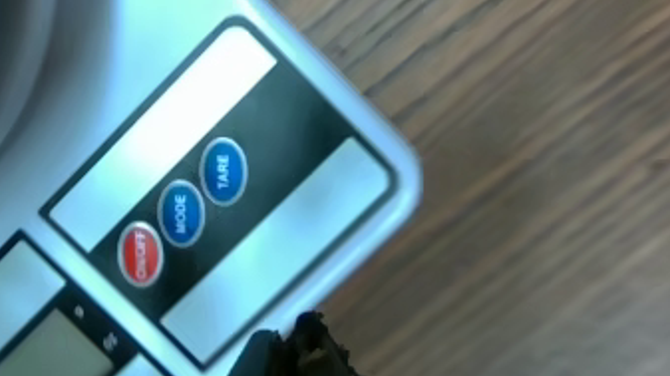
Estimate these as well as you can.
[INFO] depth reading for pixel (629, 52): 15.9 cm
[INFO] sensor-to-pixel (502, 279) distance: 16.7 cm
[INFO] pixel (58, 126) camera distance: 14.7 cm
[INFO] estimated depth of pixel (519, 100): 16.2 cm
